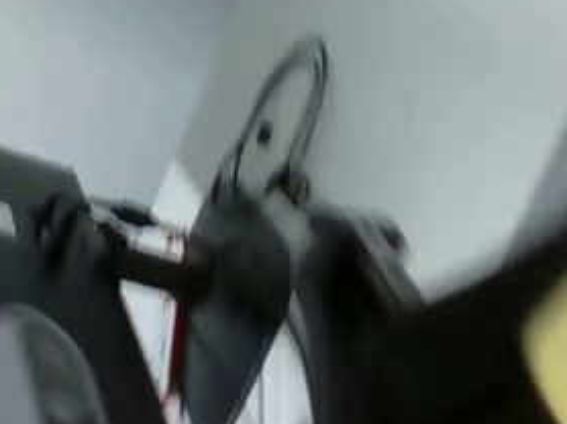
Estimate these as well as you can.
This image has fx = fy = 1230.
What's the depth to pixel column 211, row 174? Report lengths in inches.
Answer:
42.5
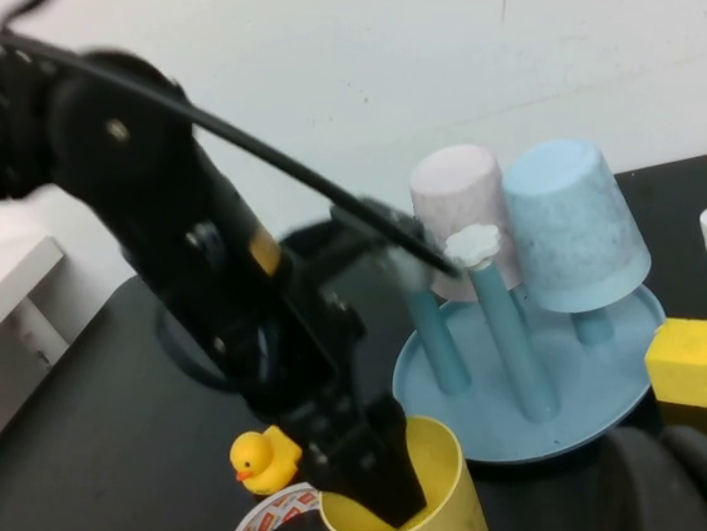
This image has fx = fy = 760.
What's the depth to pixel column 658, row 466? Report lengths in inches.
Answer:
3.9
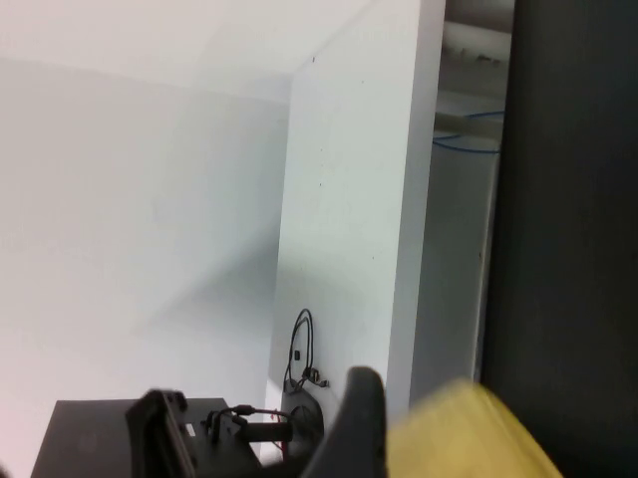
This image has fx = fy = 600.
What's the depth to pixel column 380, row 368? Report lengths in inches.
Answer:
29.3
